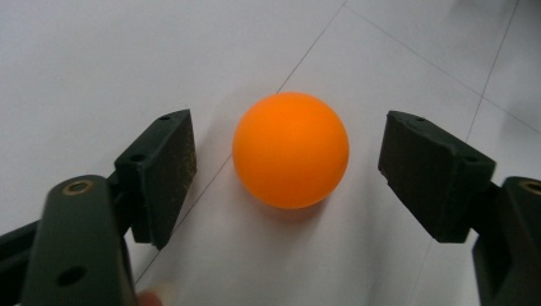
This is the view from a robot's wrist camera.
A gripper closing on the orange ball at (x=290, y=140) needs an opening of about 3.7 cm.
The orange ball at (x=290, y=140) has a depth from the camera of 8.0 cm.
